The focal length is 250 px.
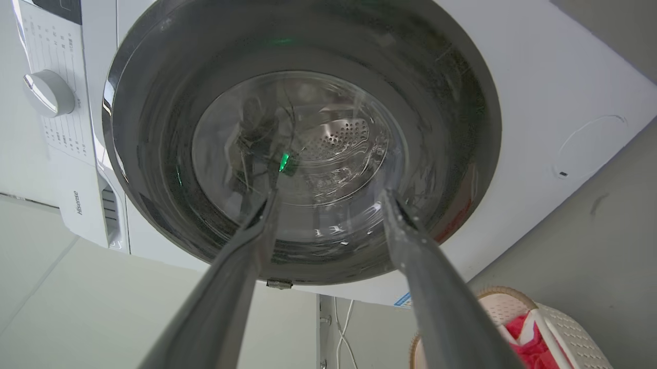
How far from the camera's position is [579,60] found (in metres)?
0.30

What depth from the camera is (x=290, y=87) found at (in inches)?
12.26

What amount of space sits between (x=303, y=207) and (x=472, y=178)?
0.28 meters

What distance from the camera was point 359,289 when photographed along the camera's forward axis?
55.2cm

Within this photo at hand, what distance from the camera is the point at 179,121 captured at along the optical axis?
29.2cm

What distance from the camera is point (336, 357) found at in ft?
3.77

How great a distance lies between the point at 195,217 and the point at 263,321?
3.381 ft

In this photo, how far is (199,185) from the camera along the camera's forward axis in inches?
14.64

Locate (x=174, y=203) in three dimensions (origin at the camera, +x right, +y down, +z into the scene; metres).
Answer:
(-0.219, 0.034, 0.365)

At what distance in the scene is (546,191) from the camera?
0.42 m

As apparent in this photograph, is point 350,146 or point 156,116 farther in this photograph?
point 350,146

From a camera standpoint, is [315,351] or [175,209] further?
[315,351]

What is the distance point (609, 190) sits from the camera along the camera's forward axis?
394 millimetres

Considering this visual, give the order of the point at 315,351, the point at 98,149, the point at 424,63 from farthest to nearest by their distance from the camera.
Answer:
the point at 315,351 → the point at 98,149 → the point at 424,63

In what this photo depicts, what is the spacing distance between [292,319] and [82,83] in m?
1.27

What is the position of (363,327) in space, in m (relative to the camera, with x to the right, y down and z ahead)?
(0.151, 0.596, 1.019)

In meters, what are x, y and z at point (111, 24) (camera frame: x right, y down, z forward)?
(-0.236, -0.171, 0.270)

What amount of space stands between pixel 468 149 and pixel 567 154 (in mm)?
216

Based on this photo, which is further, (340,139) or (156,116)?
(340,139)

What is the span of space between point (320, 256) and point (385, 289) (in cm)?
19.9

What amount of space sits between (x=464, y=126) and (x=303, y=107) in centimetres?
20.4

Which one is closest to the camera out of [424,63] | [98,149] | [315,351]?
[424,63]

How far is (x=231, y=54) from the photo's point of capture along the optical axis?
245 millimetres
